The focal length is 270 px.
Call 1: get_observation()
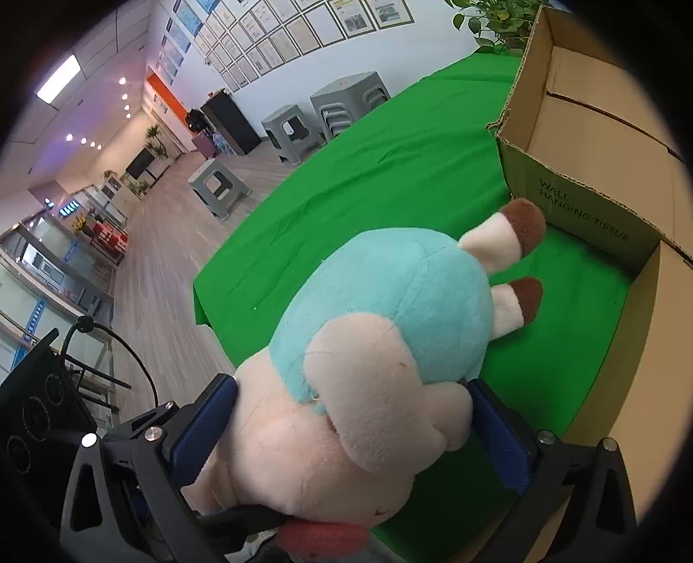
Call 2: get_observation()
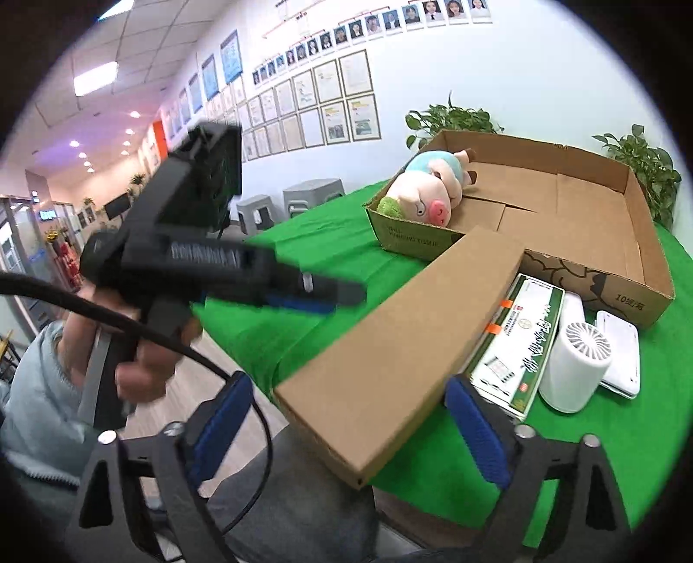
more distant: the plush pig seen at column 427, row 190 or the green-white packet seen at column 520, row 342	the plush pig
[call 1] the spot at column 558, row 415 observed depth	10.1 centimeters
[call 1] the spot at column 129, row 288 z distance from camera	244.0 centimeters
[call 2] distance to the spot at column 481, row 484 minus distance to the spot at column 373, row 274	-22.2 centimeters
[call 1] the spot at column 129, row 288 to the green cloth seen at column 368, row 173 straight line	350.5 centimeters
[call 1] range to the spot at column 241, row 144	257.5 centimeters
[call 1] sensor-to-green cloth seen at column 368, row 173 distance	26.9 centimeters
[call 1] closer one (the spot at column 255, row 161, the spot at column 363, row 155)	the spot at column 363, row 155
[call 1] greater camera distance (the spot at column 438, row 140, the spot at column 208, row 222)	the spot at column 208, row 222
